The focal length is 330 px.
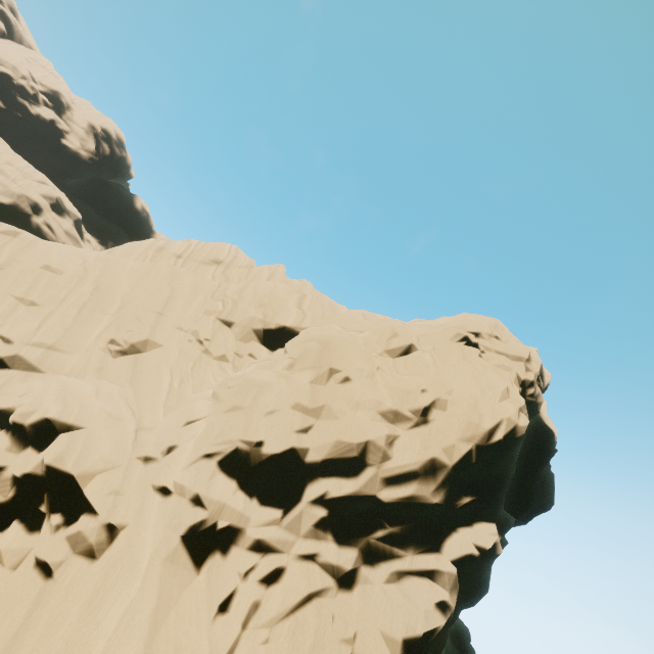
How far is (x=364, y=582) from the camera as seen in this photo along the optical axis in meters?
10.6

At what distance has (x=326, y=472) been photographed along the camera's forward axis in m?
11.2

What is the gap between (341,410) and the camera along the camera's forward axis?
39.4 feet

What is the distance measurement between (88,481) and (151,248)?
2268 cm

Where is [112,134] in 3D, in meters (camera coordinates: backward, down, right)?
(-78.50, -46.24, -51.39)

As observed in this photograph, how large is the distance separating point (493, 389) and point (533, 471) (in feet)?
29.5

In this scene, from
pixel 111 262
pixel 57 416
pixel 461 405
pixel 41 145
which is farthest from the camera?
pixel 41 145

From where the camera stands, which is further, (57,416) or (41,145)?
(41,145)

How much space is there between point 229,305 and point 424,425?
1434 cm

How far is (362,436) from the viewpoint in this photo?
11.1 m

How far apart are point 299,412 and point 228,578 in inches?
206

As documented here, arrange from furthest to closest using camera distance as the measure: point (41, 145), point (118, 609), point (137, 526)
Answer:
point (41, 145)
point (137, 526)
point (118, 609)

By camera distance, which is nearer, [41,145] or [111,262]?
[111,262]

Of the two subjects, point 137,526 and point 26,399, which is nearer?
point 137,526

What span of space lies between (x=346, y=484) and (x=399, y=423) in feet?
9.39

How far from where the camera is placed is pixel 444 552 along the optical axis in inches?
436

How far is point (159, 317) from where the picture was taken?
1947 centimetres

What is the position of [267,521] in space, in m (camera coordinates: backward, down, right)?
(-10.55, 6.28, -1.93)

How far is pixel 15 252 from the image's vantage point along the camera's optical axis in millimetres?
16844

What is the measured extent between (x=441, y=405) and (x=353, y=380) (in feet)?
11.5

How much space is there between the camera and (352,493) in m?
10.8

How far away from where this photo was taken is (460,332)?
15.8m

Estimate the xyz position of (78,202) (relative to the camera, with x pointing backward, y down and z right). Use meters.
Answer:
(-69.69, -26.46, -53.03)
